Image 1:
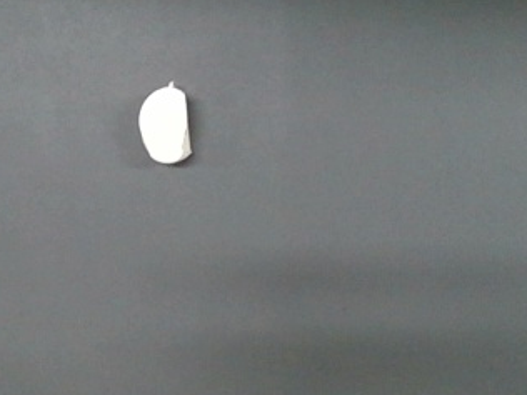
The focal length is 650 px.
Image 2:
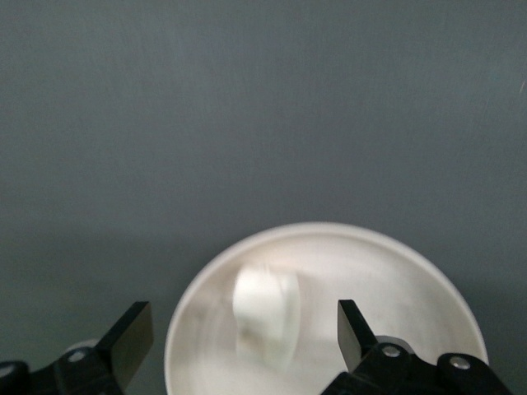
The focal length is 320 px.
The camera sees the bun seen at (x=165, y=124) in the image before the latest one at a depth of 54.6 cm.
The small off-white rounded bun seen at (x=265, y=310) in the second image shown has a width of 4.3 cm.
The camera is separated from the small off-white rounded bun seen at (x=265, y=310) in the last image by 20.8 cm.
